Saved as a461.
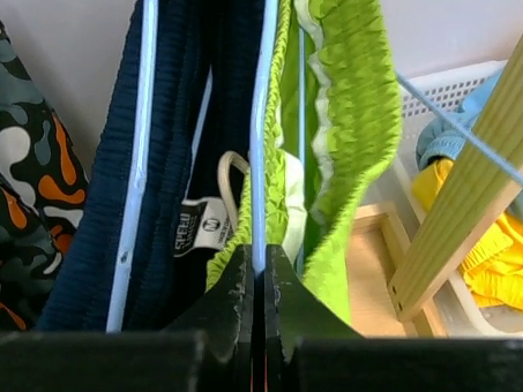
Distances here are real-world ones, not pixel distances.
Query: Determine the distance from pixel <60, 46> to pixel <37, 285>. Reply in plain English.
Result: That's roughly 24.3 cm.
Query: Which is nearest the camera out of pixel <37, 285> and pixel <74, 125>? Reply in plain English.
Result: It looks like pixel <37, 285> is nearer.
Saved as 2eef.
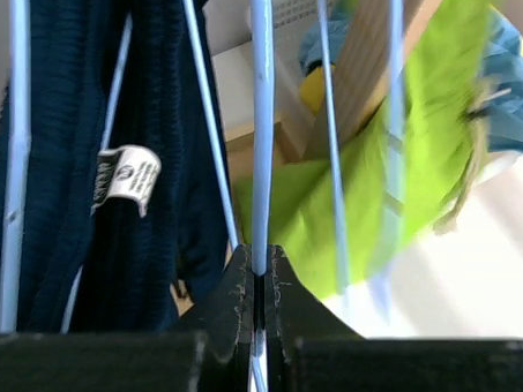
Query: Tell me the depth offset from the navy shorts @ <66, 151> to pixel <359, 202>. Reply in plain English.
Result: 20.2 cm farther.
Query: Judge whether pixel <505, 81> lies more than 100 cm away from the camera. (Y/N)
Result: N
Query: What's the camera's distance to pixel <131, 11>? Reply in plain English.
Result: 23.8 cm from the camera.
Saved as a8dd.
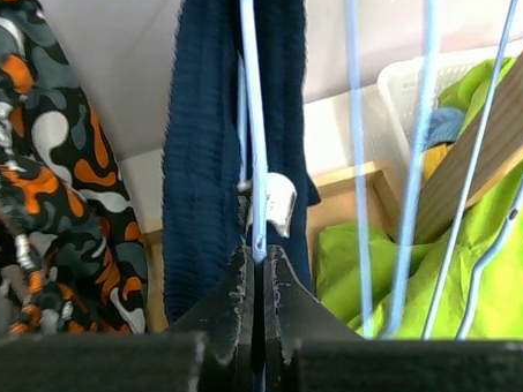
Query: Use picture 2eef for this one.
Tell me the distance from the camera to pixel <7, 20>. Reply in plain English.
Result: 47.2 cm from the camera.
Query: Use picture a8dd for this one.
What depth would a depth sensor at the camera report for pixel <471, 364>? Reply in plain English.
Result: 3.2 cm, roughly.
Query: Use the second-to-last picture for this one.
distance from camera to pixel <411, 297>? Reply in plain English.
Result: Roughly 57.8 cm from the viewpoint.
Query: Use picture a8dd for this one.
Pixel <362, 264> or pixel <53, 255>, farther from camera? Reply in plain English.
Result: Farther: pixel <362, 264>
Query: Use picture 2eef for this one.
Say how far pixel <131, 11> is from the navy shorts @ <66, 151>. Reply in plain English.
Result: 8.8 cm or so.
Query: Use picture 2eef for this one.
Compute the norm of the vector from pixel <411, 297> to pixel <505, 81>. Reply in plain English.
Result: 29.5 cm or so.
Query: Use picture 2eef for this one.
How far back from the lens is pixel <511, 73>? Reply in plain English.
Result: The camera is 54.8 cm from pixel <511, 73>.
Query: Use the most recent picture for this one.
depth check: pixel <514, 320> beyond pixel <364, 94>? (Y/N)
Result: N
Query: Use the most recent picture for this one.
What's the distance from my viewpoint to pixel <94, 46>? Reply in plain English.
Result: Its depth is about 47.9 cm.
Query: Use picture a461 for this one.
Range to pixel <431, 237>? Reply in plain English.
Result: Depth: 39.6 cm.
